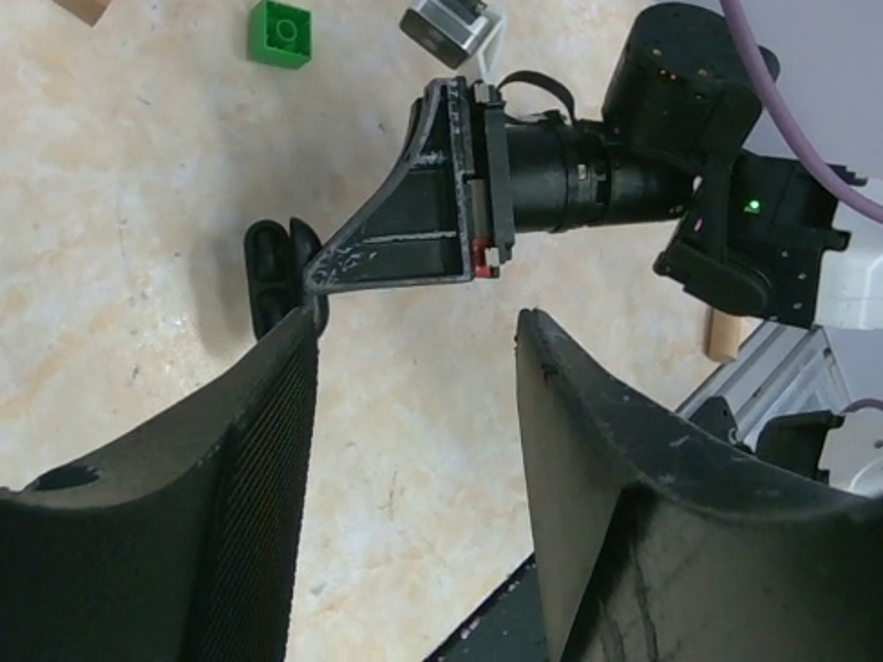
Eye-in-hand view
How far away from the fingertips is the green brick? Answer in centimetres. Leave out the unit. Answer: 34.9
